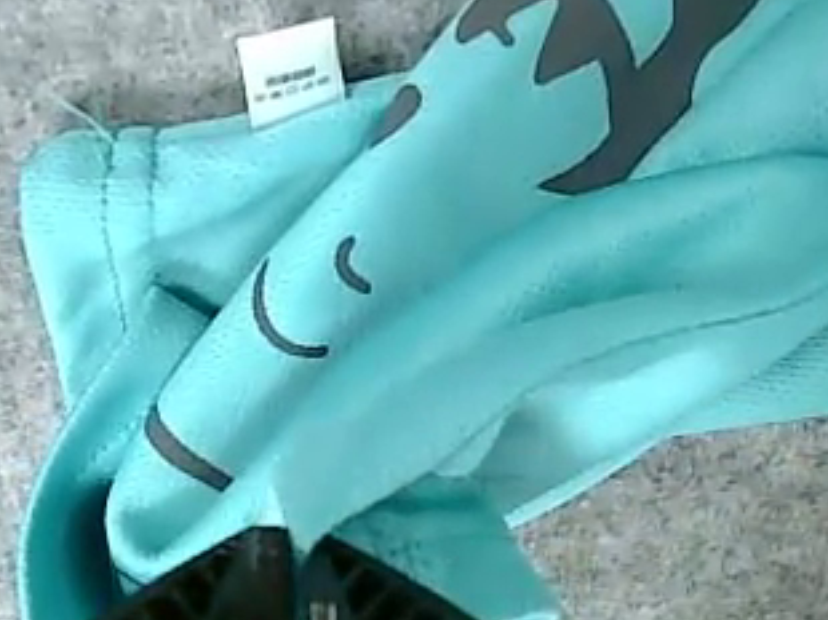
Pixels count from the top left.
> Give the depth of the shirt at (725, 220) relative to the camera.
about 0.168 m
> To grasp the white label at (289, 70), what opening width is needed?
about 0.015 m
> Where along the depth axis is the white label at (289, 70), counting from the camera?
about 0.181 m
